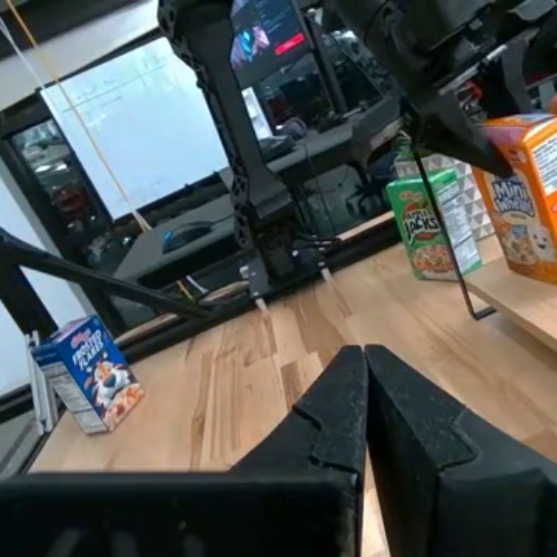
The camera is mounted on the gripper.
### For the blue cereal box at (79, 356) to end up at the green box at (423, 237), does it shift right or left?
1) right 2) left
1) right

### Within the camera frame, is the green box at (423, 237) situated up or down from the blue cereal box at (79, 356)?
1) up 2) down
1) up

